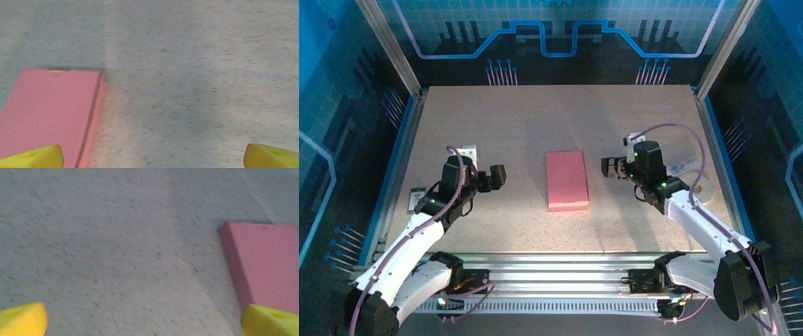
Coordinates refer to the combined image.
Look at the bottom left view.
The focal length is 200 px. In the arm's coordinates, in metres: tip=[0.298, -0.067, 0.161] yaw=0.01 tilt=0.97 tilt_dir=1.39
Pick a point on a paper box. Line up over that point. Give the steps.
Paper box: at (263, 258)
Going straight down, the gripper lands at: (110, 330)
Offset right in the image ≈ 0.212 m
Offset up in the image ≈ 0.097 m
Image right, in the arm's axes = (cos(yaw), sin(yaw)) = (cos(0.01), sin(0.01)) = (1.000, 0.010)
Image up, in the arm's axes = (-sin(yaw), cos(yaw)) = (-0.010, 1.000)
Move = offset right × image right + offset up × image up = 0.212 × (1.000, 0.010) + 0.097 × (-0.010, 1.000) = (0.211, 0.099) m
Goal = tip + move = (0.298, -0.067) + (0.211, 0.099) = (0.509, 0.032) m
Distance to move = √(0.211² + 0.099²) = 0.233 m
Already lined up (within 0.02 m)? 0.233 ≥ 0.02, so no
